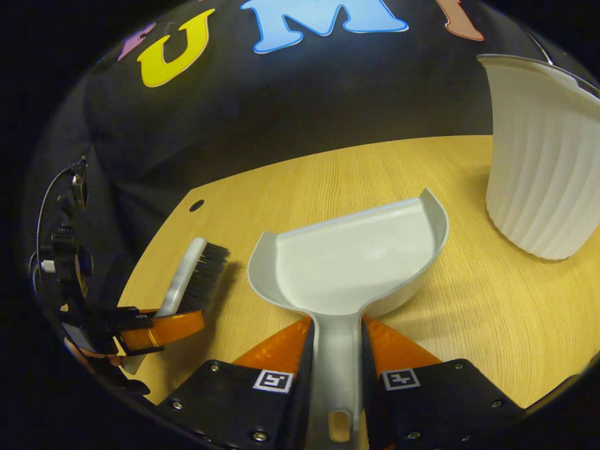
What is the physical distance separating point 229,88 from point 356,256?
54.1cm

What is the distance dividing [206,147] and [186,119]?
122mm

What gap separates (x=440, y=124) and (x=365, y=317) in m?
0.608

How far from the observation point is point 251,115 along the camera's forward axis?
0.472m

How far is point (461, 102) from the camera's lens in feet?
1.153

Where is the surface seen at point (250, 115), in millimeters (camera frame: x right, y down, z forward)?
(-143, -319, 471)

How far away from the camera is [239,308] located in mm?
250

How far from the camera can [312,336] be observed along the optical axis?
0.113m

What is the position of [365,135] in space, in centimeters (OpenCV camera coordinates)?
(16.6, -27.5, 49.8)

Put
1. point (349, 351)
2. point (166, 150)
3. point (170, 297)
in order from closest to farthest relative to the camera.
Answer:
point (349, 351) → point (170, 297) → point (166, 150)

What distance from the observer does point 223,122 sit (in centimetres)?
48.3

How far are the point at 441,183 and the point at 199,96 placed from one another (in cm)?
62.7

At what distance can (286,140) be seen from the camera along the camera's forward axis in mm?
528

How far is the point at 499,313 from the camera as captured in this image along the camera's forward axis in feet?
0.380

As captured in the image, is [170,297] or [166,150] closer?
[170,297]

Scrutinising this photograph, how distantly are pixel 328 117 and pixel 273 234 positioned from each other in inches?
15.25

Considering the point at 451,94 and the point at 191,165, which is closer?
the point at 451,94

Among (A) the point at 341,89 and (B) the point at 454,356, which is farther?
(A) the point at 341,89

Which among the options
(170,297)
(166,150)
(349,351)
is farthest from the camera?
(166,150)

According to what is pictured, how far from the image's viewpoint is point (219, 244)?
37.6 centimetres

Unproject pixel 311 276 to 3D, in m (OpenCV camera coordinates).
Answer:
(0.011, 0.061, 0.213)

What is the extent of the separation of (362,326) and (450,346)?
0.105m

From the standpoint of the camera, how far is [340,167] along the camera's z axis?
455mm
